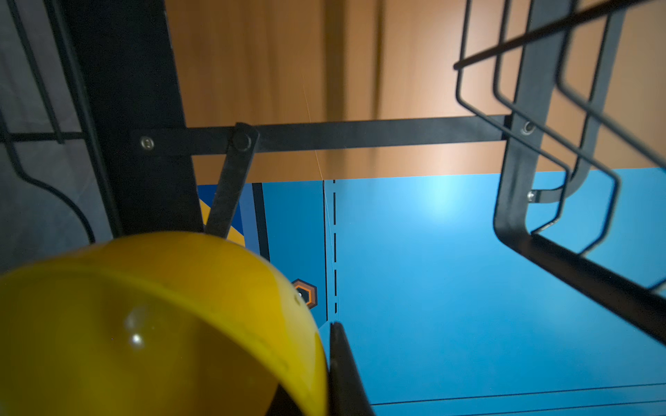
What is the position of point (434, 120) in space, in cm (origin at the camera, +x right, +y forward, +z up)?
(5.4, 11.5, 3.8)

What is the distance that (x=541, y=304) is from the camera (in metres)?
0.306

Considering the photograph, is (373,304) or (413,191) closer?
(413,191)

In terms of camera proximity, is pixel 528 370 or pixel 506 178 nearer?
pixel 506 178

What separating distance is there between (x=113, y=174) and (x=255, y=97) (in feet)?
0.442

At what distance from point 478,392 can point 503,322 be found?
121 mm

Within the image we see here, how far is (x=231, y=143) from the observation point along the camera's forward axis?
0.108 metres

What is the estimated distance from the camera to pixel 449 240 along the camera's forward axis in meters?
0.275

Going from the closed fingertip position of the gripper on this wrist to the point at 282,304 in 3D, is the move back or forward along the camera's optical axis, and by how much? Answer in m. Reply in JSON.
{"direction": "back", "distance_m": 0.027}

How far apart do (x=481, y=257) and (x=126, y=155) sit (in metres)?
0.343

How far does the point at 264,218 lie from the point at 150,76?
0.166 metres

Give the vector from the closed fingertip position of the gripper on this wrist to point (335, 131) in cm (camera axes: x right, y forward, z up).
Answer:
(0.6, 1.9, 8.2)

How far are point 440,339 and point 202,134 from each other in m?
0.362

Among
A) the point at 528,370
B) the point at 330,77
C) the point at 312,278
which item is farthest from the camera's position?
the point at 528,370

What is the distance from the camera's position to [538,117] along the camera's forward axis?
0.116 m

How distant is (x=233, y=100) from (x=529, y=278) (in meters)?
0.393

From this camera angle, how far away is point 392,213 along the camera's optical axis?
0.262 meters

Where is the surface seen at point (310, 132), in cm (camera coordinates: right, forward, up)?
(-0.7, 11.2, 3.1)

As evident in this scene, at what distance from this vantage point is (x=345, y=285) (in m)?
0.286

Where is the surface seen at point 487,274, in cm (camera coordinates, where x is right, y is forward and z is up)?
(20.2, 29.0, -8.6)

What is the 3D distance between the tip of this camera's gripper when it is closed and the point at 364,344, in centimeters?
26.0

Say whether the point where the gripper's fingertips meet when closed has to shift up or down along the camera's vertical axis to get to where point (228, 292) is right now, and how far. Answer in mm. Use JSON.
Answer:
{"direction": "up", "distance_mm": 29}

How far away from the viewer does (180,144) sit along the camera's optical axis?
110 millimetres

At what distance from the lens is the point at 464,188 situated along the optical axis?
0.257 metres

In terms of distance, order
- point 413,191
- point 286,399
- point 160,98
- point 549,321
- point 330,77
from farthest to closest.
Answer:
point 549,321
point 413,191
point 330,77
point 160,98
point 286,399

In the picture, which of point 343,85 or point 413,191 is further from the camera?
point 413,191

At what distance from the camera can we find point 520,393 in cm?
35.2
